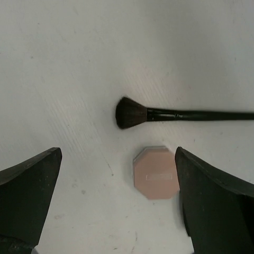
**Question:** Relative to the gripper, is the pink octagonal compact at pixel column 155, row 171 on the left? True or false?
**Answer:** false

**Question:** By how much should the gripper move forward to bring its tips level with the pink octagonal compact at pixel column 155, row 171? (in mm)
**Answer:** 41 mm

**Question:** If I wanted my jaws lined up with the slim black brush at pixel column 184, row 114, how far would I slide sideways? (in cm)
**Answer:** right: 8.0 cm

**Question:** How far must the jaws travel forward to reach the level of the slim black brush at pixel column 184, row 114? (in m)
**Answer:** 0.103 m

